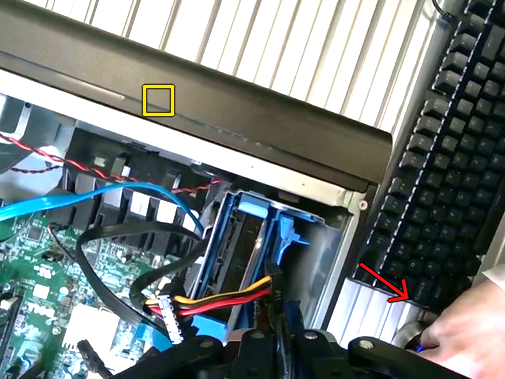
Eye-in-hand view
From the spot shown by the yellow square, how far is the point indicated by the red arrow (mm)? 299
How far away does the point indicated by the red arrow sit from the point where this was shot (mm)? 312
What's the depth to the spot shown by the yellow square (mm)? 154
